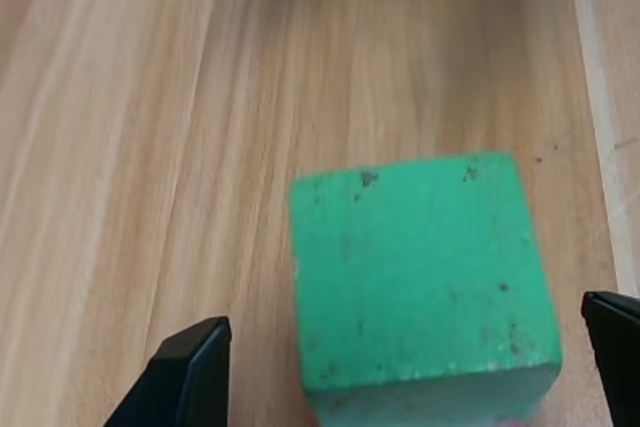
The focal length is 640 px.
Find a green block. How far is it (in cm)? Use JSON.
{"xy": [429, 337], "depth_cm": 9.9}
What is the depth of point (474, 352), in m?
0.097
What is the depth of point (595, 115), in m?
0.210
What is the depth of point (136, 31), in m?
0.250
